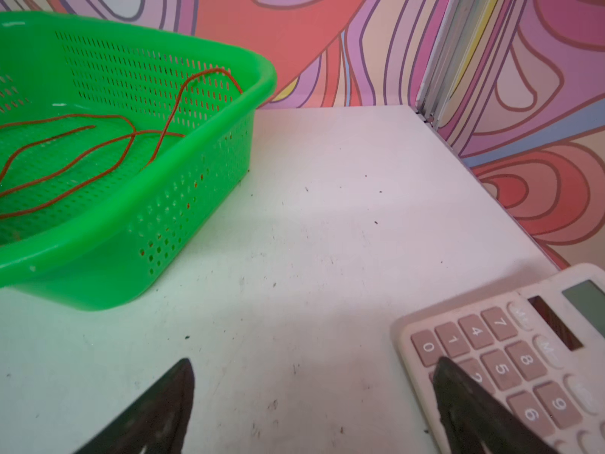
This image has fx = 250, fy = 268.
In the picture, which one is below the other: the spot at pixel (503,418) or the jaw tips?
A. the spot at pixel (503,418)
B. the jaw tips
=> A
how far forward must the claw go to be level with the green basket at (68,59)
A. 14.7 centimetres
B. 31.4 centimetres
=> B
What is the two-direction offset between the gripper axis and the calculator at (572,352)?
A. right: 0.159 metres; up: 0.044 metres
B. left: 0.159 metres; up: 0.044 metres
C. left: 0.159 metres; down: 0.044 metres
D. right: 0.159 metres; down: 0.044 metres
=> D
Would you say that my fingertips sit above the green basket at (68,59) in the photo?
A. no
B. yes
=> A
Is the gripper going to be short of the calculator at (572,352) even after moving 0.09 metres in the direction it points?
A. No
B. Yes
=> A
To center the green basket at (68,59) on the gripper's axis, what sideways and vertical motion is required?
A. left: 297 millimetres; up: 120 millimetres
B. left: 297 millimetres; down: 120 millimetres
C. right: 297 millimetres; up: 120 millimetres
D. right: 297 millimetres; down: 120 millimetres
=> A
